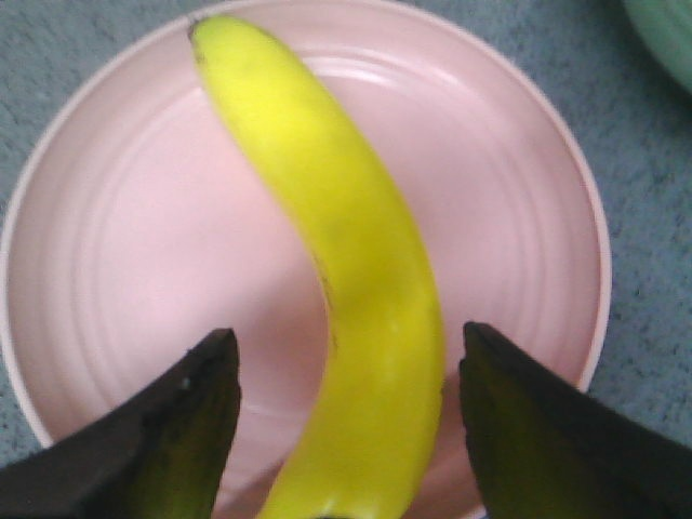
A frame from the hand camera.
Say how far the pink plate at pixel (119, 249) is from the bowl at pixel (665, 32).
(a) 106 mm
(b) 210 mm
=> b
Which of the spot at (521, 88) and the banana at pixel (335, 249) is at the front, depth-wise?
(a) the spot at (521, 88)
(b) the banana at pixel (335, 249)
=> b
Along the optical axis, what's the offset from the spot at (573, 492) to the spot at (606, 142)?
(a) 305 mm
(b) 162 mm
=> b
